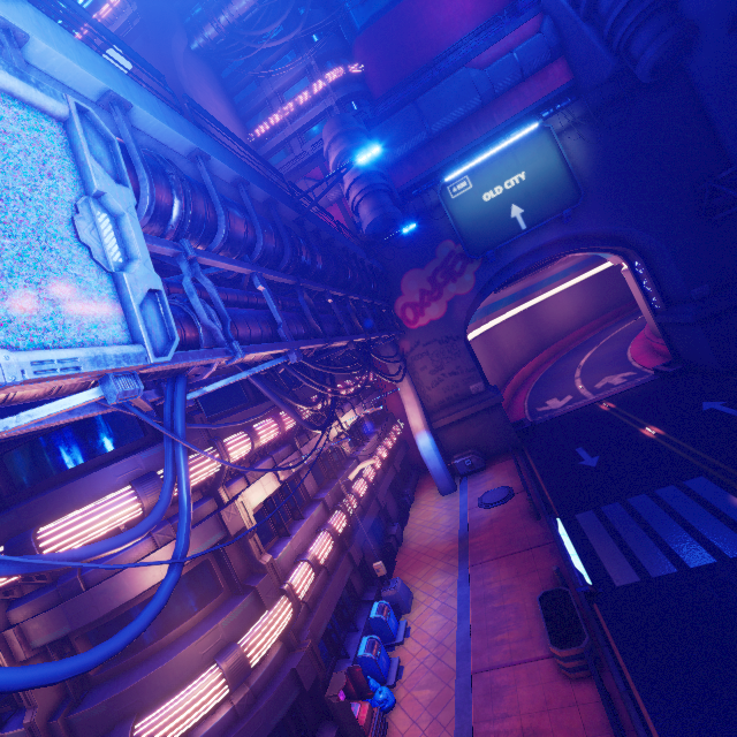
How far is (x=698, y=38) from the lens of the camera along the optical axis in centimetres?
2012

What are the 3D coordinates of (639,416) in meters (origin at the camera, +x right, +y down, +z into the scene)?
(16.32, 2.88, 22.17)

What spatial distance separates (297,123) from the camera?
121 ft

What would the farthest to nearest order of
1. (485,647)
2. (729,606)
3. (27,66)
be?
1. (485,647)
2. (729,606)
3. (27,66)

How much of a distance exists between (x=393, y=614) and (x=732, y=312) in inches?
999

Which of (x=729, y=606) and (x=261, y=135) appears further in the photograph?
(x=261, y=135)

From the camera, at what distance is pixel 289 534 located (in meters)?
12.8

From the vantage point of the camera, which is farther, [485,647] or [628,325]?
[628,325]

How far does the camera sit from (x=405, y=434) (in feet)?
98.8

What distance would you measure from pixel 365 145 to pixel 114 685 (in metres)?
27.1

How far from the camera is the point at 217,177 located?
890cm

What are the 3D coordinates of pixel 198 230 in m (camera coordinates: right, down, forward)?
(-3.48, -2.82, 7.56)

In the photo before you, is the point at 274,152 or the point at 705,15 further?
the point at 274,152

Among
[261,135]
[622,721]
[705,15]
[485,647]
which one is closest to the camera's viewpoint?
[622,721]

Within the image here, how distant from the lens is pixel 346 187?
77.7 ft

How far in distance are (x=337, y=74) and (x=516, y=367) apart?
1461 inches

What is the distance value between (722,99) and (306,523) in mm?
30648

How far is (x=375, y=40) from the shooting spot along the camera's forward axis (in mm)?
35188

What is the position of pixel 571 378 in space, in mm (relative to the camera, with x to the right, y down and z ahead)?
(20425, 984, 37031)

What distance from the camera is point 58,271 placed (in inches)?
142

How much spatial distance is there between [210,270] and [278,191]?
13.1 feet

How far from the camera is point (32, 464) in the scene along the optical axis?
8.98 m

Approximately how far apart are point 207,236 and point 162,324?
13.4ft
